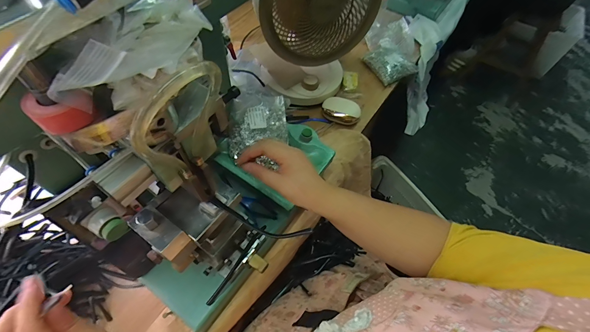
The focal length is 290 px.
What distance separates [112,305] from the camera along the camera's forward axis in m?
0.444

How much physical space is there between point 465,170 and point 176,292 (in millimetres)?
1612

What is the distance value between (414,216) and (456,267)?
0.243ft

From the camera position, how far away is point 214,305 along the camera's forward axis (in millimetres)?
409

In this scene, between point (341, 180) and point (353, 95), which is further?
point (353, 95)

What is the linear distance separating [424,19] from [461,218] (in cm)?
94.6

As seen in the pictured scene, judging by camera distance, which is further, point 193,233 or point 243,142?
point 243,142

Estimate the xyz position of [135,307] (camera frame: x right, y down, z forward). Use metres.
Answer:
(-0.250, 0.221, 0.450)

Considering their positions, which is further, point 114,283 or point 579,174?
point 579,174

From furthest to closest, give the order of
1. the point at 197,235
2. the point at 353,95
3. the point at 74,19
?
the point at 353,95, the point at 197,235, the point at 74,19

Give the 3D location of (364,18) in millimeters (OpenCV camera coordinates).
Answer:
(131, -277, 538)

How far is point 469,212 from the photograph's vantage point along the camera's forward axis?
137.6 centimetres

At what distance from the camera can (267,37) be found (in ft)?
1.710

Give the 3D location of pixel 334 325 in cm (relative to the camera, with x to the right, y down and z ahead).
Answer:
(4.4, 17.6, 31.7)

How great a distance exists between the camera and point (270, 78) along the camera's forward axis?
2.157 ft

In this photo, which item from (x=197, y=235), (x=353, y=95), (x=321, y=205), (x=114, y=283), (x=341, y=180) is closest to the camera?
(x=197, y=235)

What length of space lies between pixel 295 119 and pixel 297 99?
4.7cm

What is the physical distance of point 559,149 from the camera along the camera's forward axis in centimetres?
170.6

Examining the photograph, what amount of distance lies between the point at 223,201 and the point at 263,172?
6.0cm

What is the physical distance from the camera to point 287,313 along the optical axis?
1.599ft

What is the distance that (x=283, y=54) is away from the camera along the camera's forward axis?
54.2 centimetres

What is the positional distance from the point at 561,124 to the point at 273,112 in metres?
2.176

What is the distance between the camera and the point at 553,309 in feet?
0.722
